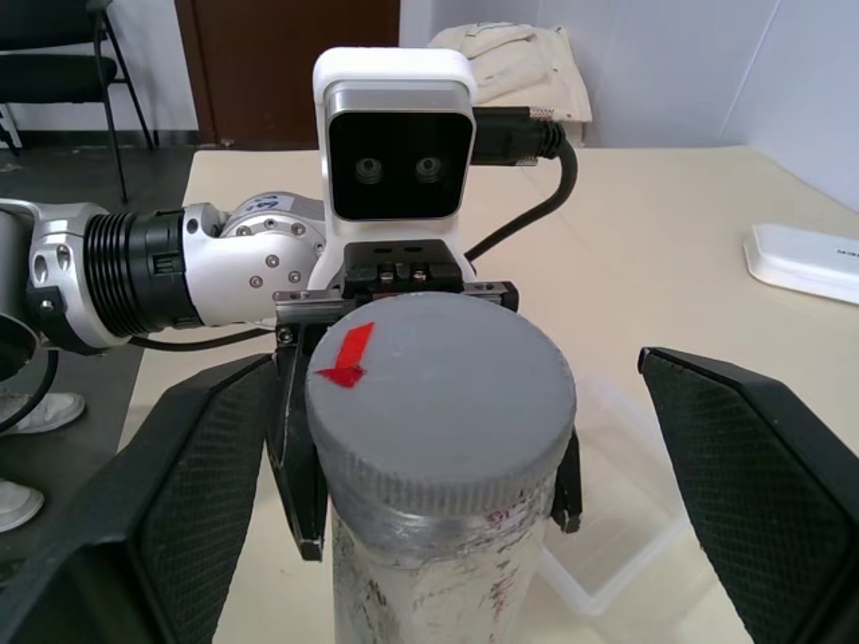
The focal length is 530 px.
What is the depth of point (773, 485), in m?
0.07
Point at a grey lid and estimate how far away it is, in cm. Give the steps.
Location: (454, 421)
Edge pixels: (308, 403), (575, 403)
Size in the image = 575 - 308 = 267 px
Actual size: about 4.5 cm
Distance = focal length * actual size / size in the image = 530 * 4.5 / 267 = 8.9 cm
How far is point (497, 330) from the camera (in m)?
0.10
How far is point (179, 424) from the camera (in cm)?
6.8
